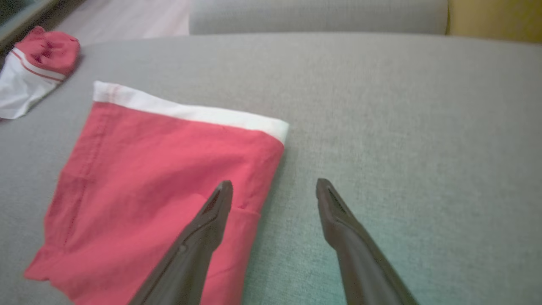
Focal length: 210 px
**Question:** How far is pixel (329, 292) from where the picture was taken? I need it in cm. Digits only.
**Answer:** 13.5

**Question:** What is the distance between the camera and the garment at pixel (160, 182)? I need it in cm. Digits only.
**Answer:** 14.7

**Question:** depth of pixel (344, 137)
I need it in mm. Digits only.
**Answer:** 182

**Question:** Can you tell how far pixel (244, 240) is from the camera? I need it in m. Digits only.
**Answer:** 0.133

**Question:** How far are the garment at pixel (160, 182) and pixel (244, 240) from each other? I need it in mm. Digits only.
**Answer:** 72

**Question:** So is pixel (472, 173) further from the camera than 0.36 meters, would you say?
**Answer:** no

